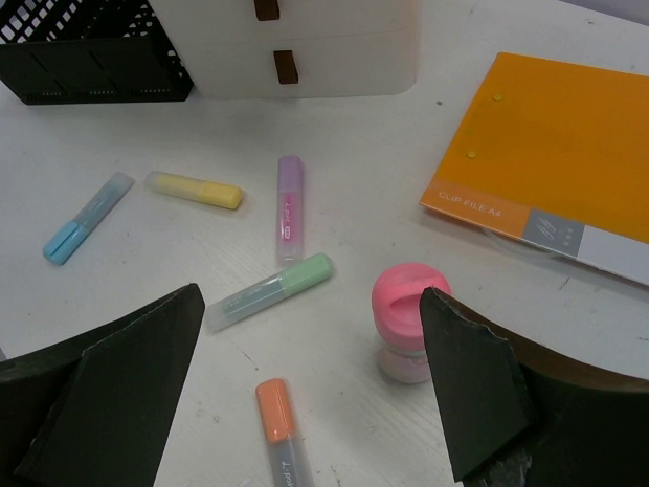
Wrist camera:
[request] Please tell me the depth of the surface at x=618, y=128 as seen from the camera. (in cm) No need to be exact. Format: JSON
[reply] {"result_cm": 37}
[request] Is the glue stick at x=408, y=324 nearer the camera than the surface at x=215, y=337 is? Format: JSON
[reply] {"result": true}
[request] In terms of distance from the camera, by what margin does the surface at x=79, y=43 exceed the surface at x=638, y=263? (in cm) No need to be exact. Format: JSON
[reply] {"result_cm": 17}
